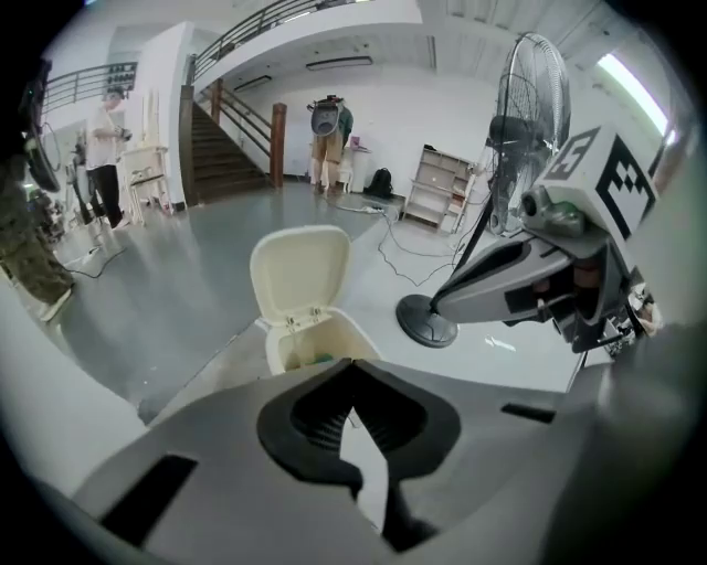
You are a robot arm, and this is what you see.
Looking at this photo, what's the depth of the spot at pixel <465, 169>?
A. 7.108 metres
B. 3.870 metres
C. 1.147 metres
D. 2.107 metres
D. 2.107 metres
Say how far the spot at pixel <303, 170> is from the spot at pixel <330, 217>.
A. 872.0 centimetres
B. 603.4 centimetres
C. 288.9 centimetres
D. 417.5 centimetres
C. 288.9 centimetres
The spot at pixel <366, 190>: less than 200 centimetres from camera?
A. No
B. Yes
A. No
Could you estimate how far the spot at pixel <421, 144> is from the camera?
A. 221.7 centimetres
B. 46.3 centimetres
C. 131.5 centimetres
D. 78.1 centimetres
A. 221.7 centimetres
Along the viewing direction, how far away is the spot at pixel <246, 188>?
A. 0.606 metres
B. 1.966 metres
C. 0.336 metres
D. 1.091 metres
B. 1.966 metres
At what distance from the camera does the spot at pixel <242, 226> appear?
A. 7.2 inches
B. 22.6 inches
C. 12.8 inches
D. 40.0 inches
D. 40.0 inches
